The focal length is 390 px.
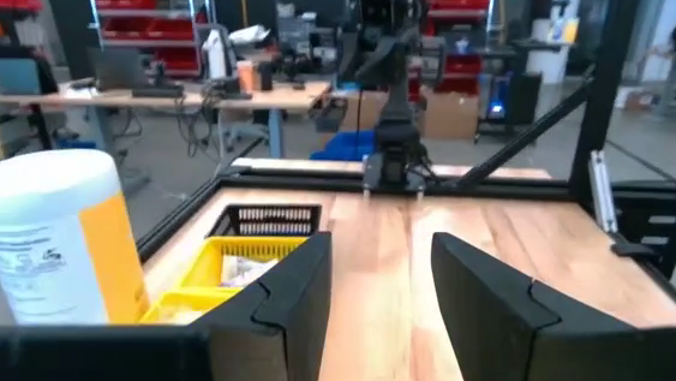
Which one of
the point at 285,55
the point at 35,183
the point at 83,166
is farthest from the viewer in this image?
the point at 285,55

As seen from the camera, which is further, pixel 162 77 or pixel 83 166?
pixel 162 77

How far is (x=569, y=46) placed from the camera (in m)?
3.545

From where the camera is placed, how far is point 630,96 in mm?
4629

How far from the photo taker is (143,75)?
2.331m

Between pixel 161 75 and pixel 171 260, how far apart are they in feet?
7.063

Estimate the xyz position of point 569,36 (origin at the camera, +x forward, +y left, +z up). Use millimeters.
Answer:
(3552, -2186, 1449)

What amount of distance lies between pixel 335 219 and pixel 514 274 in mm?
626

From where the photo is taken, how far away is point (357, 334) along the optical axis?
44.2 centimetres

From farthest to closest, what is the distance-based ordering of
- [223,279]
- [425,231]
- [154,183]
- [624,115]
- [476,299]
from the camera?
[624,115] > [154,183] > [425,231] > [223,279] > [476,299]

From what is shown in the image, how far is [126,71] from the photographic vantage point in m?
2.335

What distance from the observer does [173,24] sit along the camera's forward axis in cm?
467.8

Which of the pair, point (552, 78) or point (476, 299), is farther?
point (552, 78)

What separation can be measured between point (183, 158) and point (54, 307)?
347.2 cm

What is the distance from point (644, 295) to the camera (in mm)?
495

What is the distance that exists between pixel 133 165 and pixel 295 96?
1.963m

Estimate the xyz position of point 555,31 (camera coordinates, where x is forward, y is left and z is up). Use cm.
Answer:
(360.4, -207.7, 151.4)

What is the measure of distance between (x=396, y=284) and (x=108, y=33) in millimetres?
5521

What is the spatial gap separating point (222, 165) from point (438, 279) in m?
3.282

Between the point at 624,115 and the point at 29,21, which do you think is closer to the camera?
the point at 29,21

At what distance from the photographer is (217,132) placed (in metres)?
4.169

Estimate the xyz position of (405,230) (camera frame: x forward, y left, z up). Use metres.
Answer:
(0.660, -0.115, -0.067)

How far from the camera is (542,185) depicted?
0.790 meters
